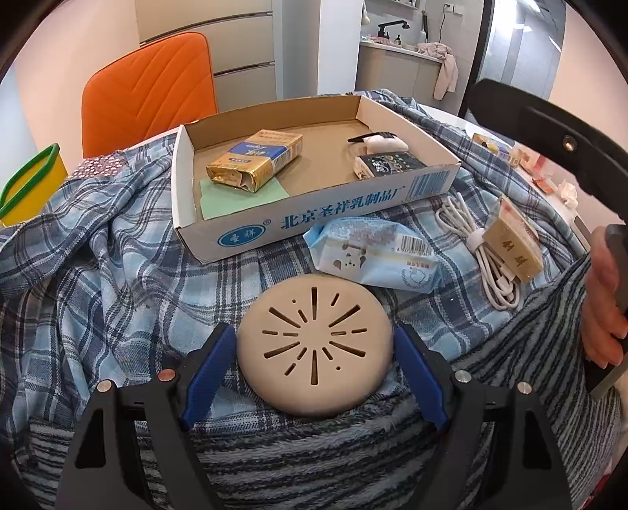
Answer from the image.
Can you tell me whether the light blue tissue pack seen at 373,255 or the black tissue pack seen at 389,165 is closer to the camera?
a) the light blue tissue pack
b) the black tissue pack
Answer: a)
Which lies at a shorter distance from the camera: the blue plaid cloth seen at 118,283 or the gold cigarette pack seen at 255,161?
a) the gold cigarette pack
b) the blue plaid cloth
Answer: b)
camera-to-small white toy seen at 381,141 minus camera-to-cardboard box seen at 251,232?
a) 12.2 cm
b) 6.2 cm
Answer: b)
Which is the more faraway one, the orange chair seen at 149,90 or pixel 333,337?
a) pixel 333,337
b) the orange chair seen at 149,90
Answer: b)
